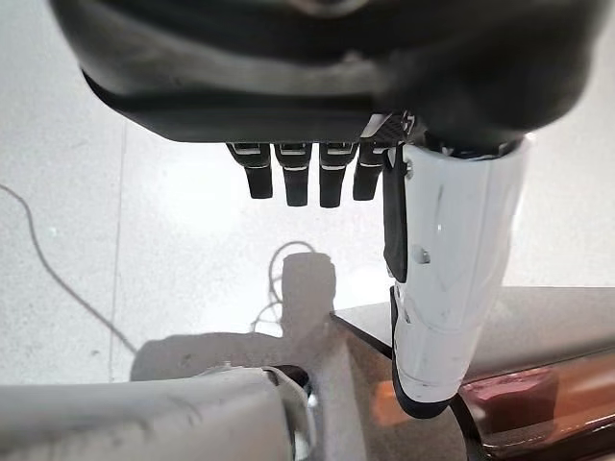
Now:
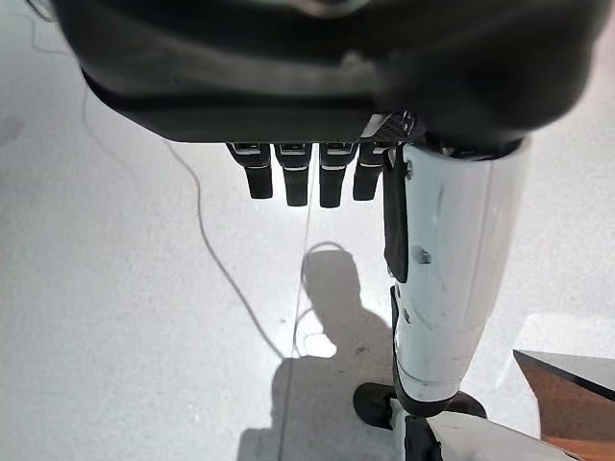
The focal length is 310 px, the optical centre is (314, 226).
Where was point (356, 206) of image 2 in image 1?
[169, 211]
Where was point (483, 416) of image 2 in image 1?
[309, 384]
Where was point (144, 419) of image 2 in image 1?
out of view
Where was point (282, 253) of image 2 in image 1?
[88, 277]
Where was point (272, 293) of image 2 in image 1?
[80, 324]
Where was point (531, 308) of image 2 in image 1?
[343, 271]
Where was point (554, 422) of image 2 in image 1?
[374, 369]
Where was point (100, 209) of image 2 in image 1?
out of view
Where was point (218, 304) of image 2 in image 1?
[13, 354]
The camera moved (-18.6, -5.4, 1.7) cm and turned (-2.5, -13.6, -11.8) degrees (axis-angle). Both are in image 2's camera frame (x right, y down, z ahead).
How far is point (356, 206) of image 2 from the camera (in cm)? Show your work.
In image 1: (169, 211)
Lens distortion: small
With the camera's turn undone = (169, 211) rotated by (2.5, 13.6, 11.8) degrees = (257, 179)
Shift in x = 257 - 356 = -99 px
Pixels from centre = 257 - 314 = -57 px
Depth = (focal length * move right - pixels from centre * move ahead) / shift = (310 * (-18.6) - (-57) * 1.7) / (-99) = (-5766 - (-96.9)) / (-99) = -5669.1 / (-99) = 57.3 cm
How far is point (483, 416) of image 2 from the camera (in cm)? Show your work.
In image 1: (309, 384)
Lens distortion: small
With the camera's turn undone = (309, 384) rotated by (2.5, 13.6, 11.8) degrees = (351, 372)
Shift in x = 351 - 483 = -132 px
Pixels from centre = 351 - 314 = 37 px
Depth = (focal length * move right - pixels from centre * move ahead) / shift = (310 * (-18.6) - 37 * 1.7) / (-132) = (-5766 - 62.9) / (-132) = -5828.9 / (-132) = 44.2 cm
